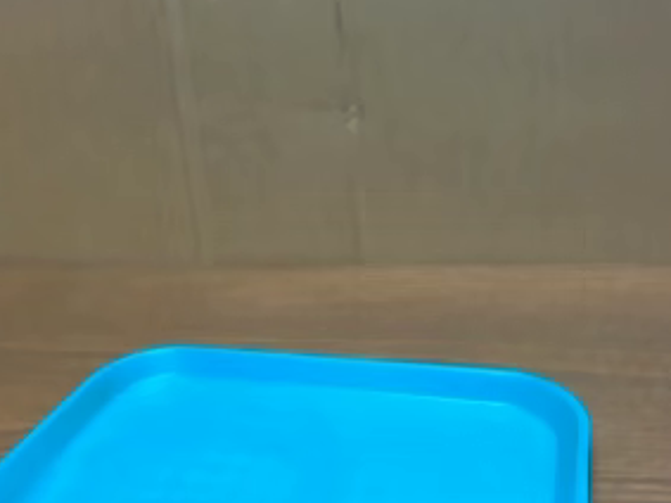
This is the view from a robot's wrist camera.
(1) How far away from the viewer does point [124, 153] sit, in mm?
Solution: 672 millimetres.
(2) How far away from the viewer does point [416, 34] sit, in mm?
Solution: 576 millimetres.
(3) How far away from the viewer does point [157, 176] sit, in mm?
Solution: 673 millimetres.
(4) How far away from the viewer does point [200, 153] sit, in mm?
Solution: 654 millimetres.
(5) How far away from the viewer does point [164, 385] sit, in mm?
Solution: 492 millimetres.
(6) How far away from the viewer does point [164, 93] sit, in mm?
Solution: 643 millimetres.
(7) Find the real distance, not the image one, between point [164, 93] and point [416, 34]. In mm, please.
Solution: 213 millimetres.
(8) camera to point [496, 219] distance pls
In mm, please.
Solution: 611 millimetres.
